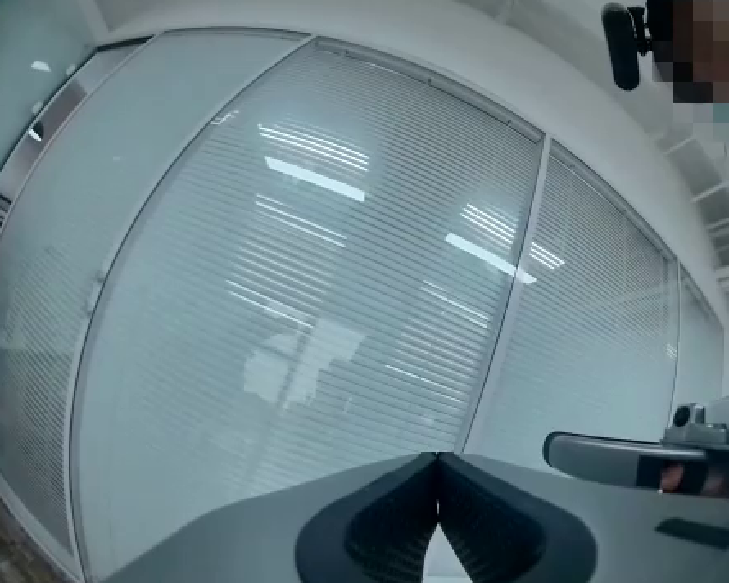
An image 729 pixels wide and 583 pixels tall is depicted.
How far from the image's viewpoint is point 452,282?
642 millimetres

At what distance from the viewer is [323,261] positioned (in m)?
0.638

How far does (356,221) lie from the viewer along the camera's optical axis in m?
0.670

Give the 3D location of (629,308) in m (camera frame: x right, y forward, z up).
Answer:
(1.053, 0.639, -0.022)

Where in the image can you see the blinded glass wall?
(315,295)

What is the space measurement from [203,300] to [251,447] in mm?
368

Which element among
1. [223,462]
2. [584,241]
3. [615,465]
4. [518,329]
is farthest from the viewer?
[584,241]

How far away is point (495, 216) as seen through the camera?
70.2 cm

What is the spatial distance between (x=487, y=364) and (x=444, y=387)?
5.29 inches

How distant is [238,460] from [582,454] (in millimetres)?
673

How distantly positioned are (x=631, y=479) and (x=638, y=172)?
164.6 centimetres

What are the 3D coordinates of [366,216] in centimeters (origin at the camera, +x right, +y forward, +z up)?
(0.1, 67.6, 20.1)

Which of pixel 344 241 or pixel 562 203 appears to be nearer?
pixel 344 241

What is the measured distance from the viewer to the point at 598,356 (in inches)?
22.98

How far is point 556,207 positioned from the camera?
727mm

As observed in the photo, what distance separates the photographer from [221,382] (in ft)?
1.802

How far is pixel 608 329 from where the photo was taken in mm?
610
